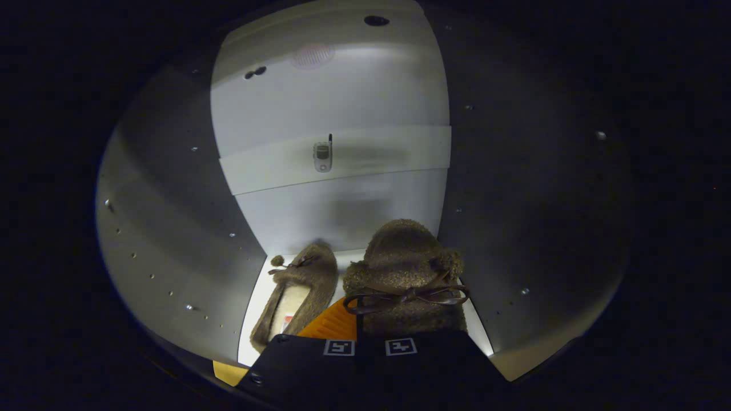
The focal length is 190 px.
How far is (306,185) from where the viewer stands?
0.258 metres

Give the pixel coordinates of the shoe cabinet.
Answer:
[172, 228]

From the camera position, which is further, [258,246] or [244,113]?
[258,246]

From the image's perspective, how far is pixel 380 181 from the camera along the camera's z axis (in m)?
0.266

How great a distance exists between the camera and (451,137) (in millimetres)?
229

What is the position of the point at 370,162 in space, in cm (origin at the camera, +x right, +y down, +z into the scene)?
(0.1, -7.8, 24.7)

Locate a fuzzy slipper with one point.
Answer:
(406,274)

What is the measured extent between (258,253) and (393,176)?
29.8cm

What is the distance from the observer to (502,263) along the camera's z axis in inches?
6.04

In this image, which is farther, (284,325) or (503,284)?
(284,325)

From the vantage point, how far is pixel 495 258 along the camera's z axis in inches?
6.55

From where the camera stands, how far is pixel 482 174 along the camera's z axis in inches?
7.07

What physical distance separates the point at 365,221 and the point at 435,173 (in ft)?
0.464

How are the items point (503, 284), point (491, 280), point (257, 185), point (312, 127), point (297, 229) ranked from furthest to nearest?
point (297, 229)
point (257, 185)
point (312, 127)
point (491, 280)
point (503, 284)

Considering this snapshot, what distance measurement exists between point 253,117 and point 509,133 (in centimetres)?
29.7

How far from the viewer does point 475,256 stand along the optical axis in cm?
21.0

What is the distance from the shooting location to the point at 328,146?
227 mm

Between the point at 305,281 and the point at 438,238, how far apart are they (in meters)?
0.248

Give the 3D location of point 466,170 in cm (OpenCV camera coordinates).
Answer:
(12.3, -6.2, 21.2)
